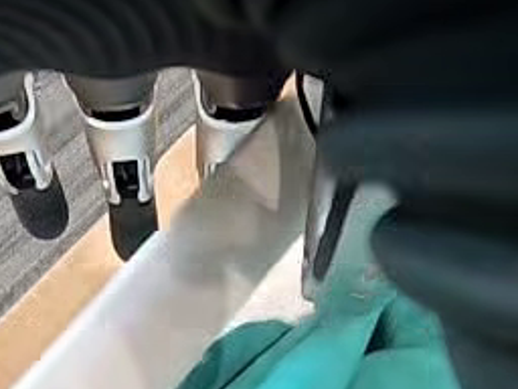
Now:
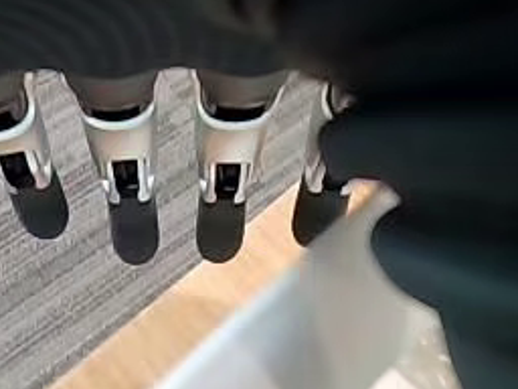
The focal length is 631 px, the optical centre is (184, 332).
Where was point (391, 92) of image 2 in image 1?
on the gripper
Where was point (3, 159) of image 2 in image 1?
on the gripper
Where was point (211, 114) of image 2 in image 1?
on the gripper
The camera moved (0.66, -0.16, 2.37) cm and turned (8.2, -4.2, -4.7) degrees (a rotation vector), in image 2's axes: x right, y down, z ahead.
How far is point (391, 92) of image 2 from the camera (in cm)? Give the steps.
In image 1: it moves with the camera, so can't triangulate
Depth by eye: about 5.7 cm
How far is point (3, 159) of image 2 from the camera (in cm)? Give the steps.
In image 1: it moves with the camera, so can't triangulate
Depth by eye: about 15.2 cm
